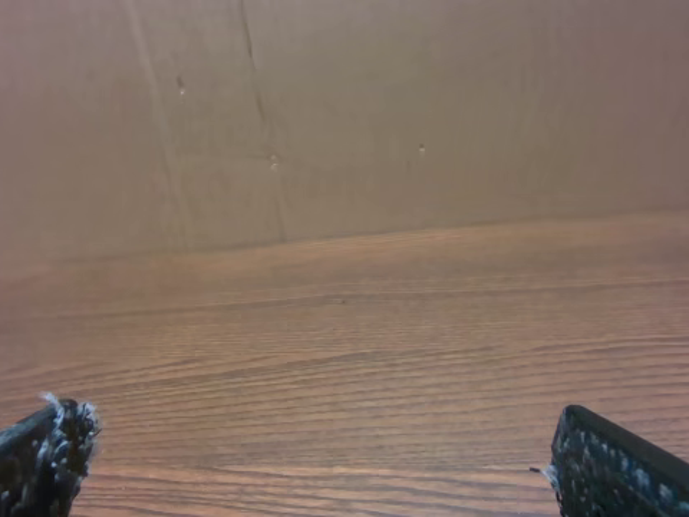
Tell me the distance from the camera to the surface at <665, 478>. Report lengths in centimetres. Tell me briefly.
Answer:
It's 6.8 centimeters away.
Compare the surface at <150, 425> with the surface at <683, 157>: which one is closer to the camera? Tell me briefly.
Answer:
It looks like the surface at <150, 425> is nearer.
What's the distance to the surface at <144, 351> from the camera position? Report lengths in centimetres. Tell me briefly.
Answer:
Around 46.1 centimeters.
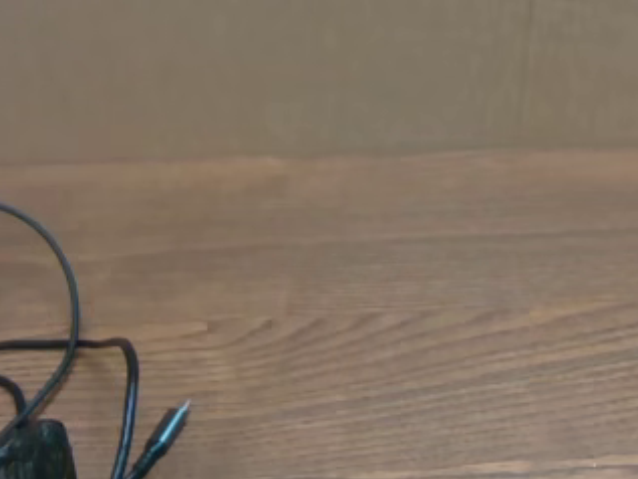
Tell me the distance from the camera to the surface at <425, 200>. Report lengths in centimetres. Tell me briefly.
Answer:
It's 53.4 centimeters away.
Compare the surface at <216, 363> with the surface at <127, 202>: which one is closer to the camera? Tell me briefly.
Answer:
It looks like the surface at <216, 363> is nearer.
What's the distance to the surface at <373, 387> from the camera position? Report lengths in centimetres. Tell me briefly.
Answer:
Around 35.2 centimeters.
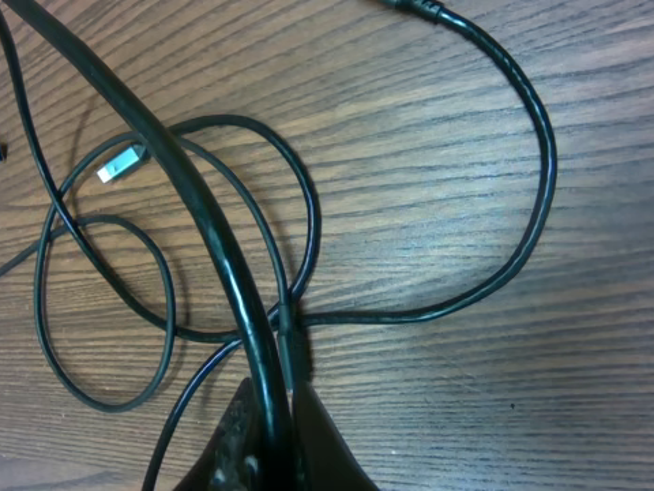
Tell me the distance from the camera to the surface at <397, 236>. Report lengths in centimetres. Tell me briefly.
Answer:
It's 17.8 centimeters away.
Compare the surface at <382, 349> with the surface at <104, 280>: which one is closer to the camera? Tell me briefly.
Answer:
It looks like the surface at <382, 349> is nearer.
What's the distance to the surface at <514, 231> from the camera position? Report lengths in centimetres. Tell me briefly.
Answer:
Around 16.4 centimeters.
